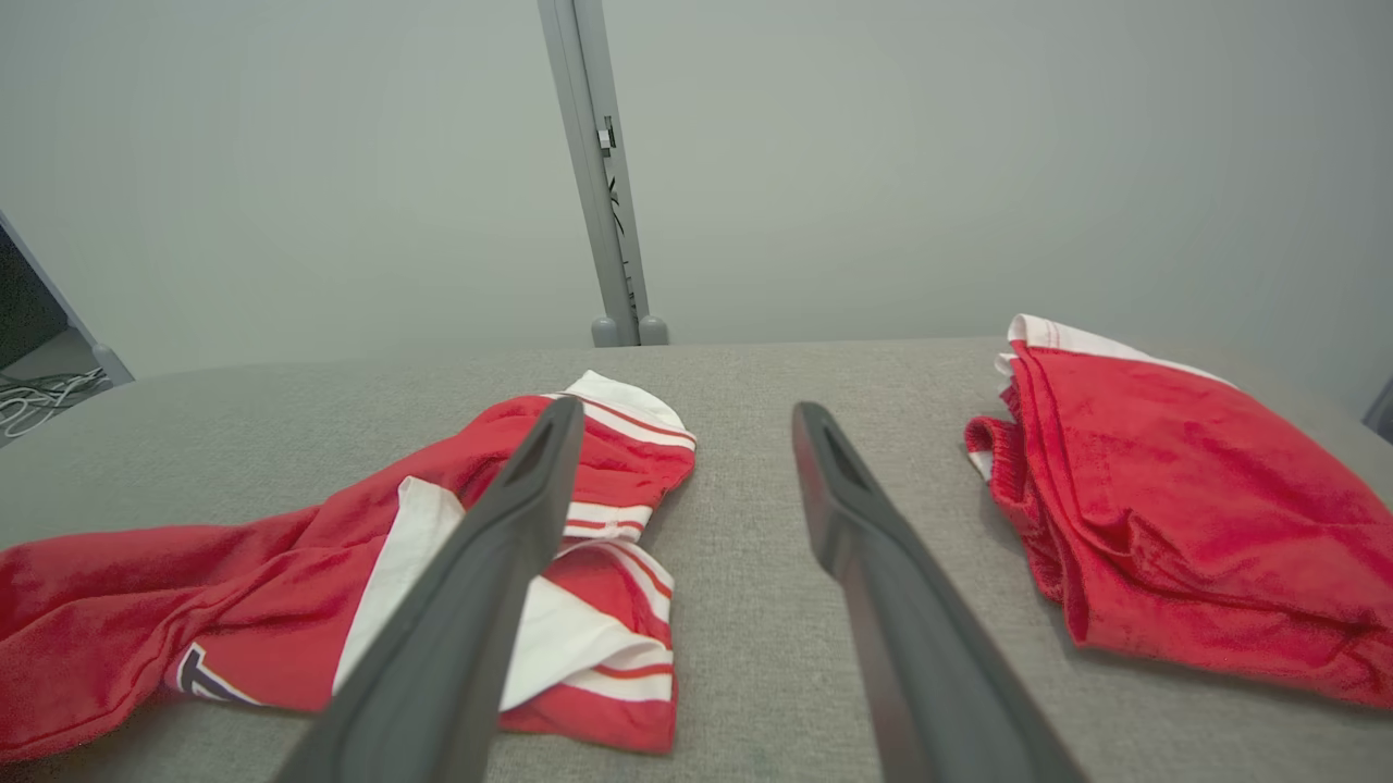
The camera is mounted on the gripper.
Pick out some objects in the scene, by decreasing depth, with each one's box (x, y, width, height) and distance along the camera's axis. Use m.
red and white shirt: [0, 372, 695, 390]; 0.215 m
folded red cloth: [965, 315, 428, 393]; 0.200 m

